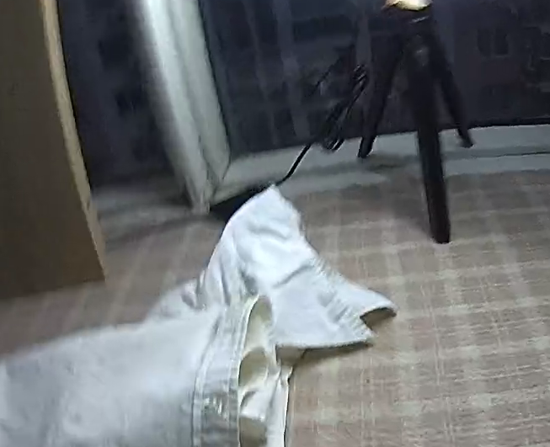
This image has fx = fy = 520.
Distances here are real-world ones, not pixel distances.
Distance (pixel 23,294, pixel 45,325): 0.081 m
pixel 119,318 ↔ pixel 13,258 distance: 0.160 m
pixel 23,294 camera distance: 0.522 m
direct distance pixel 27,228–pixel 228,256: 0.247 m
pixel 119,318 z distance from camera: 0.450 m
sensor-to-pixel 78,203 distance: 0.479 m
